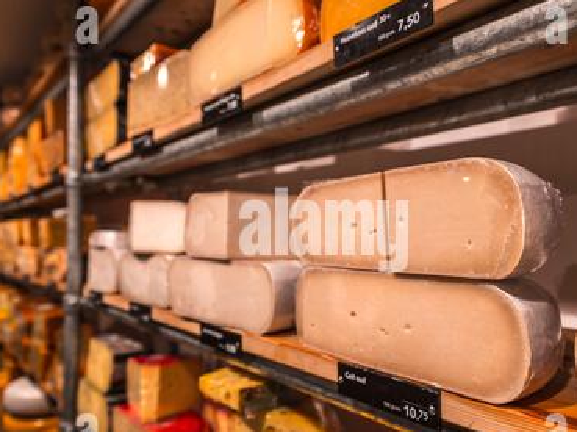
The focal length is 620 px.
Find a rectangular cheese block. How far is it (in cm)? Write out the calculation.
Pixel: (435, 331)
Endpoints: (297, 306), (560, 352)
Apparent size = √((560 - 297)² + (352 - 306)²) = 267 px
True size ≈ 24.3 cm
Distance = focal length · true size / apparent size = 620 · 24.3 / 267 = 56.4 cm
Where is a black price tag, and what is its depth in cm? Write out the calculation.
Pixel: (391, 395)
Endpoints: (338, 374), (440, 414)
Apparent size = √((440 - 338)² + (414 - 374)²) = 110 px
True size ≈ 10.1 cm
Distance = focal length · true size / apparent size = 620 · 10.1 / 110 = 56.9 cm
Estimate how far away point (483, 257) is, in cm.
51.7
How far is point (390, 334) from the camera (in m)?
0.604
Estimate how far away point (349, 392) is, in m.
0.615
